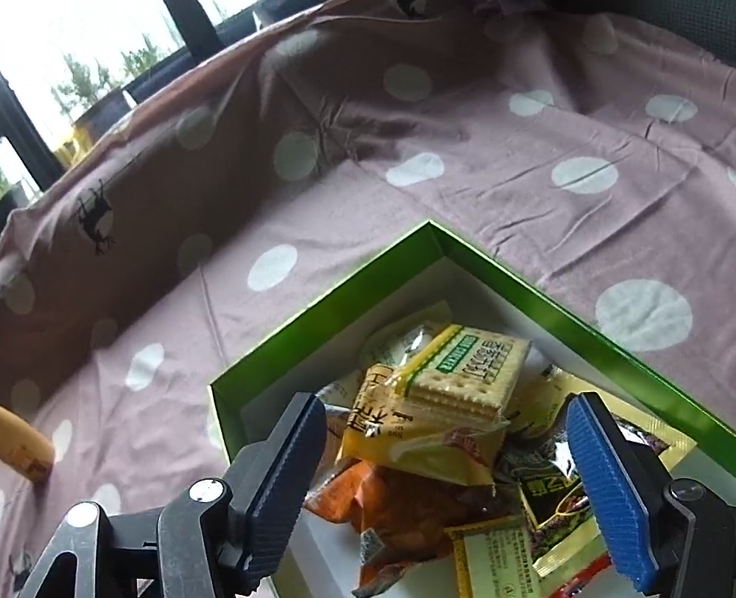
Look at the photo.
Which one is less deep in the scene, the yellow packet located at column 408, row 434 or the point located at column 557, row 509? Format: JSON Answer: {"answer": "point located at column 557, row 509"}
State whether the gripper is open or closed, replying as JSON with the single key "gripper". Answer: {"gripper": "open"}
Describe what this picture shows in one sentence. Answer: A two-fingered gripper with blue pads reaches over a green-edged box of packaged snacks, which sits on a pink cloth with pale spots near a window.
